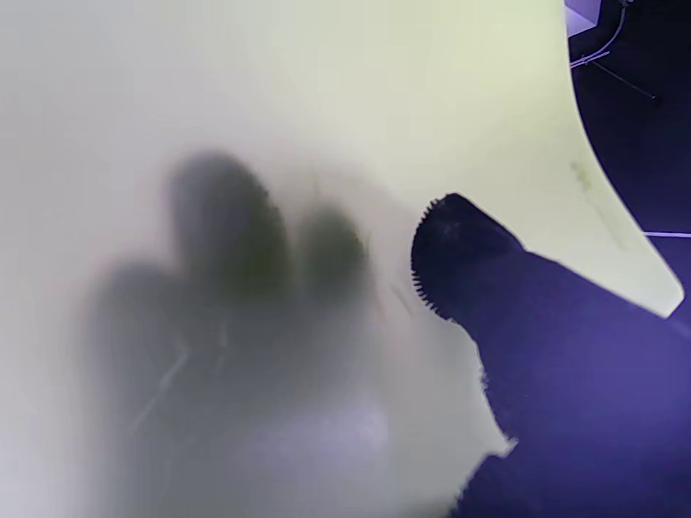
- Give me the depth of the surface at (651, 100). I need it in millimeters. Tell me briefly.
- The surface at (651, 100) lies at roughly 2509 millimeters from the camera.
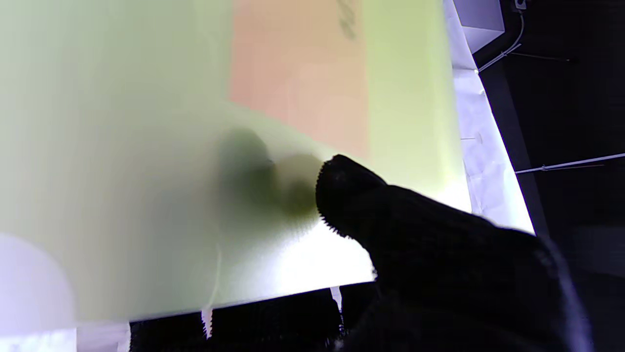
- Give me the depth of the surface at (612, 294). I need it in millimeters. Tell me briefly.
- The surface at (612, 294) lies at roughly 1878 millimeters from the camera.
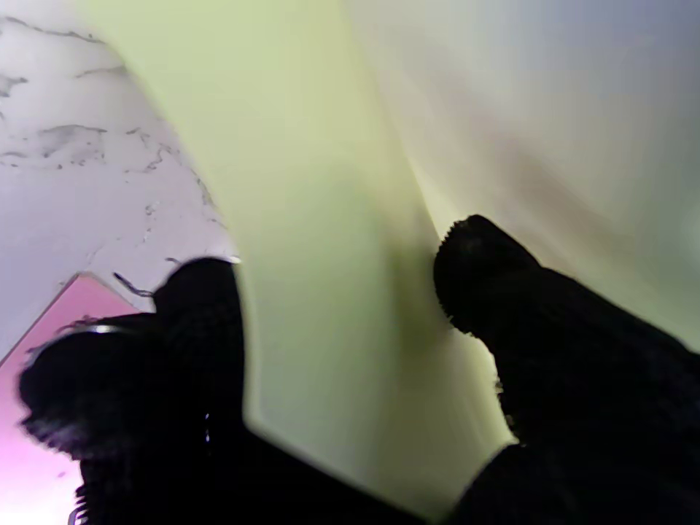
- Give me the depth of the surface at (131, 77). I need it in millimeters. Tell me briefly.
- The surface at (131, 77) lies at roughly 146 millimeters from the camera.
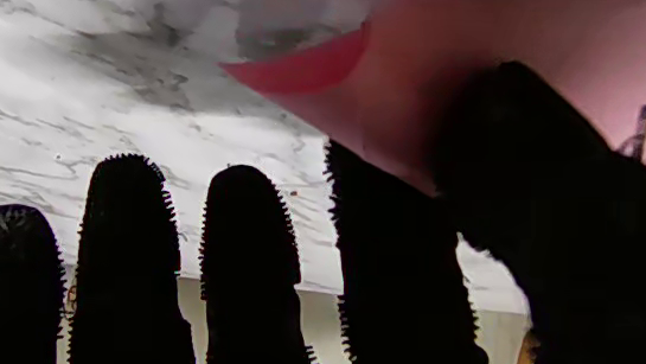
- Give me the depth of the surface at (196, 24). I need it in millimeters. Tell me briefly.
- The surface at (196, 24) lies at roughly 109 millimeters from the camera.
